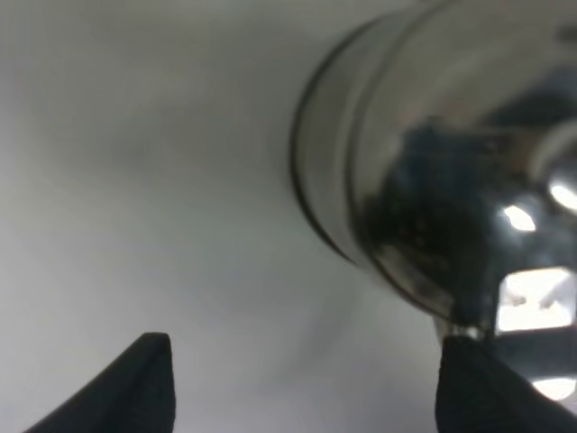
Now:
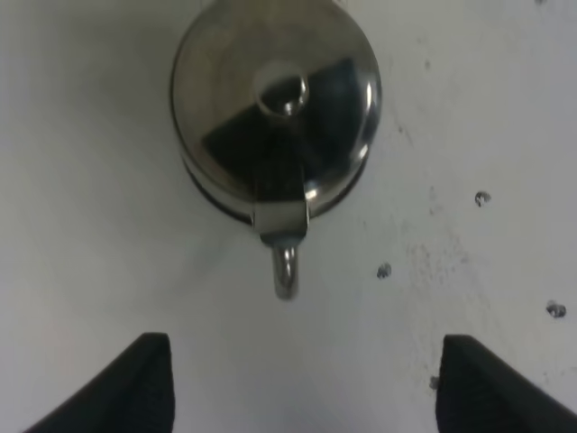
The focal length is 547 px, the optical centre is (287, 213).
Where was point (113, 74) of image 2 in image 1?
[163, 89]
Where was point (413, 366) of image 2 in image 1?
out of view
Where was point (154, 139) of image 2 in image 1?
[238, 173]
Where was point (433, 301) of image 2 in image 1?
out of view
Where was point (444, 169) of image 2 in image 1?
out of view
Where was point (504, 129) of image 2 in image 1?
out of view
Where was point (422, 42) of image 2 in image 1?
out of view
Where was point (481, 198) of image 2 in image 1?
out of view
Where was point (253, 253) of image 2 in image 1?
[402, 310]
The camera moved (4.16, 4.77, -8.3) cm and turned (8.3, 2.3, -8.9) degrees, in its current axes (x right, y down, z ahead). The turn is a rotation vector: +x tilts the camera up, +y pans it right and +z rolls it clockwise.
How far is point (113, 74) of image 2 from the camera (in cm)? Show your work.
In image 1: (163, 89)
Lens distortion: small
Corrected for the turn = (163, 89) rotated by (-8.3, -2.3, 8.9) degrees = (157, 150)
Parallax in y = 150 − 74 = 76 px
Pixels from centre = 150 − 213 = -63 px
Depth = (focal length × move down − pixels from centre × move ahead) ÷ parallax = (547 × 4.77 − (-63) × (-8.3)) ÷ 76 = (2609.19 − 522.9) ÷ 76 = 2086.29 ÷ 76 = 27.5 cm
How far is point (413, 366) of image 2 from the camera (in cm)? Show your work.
In image 1: out of view, so can't triangulate
Depth ≈ 26.7 cm
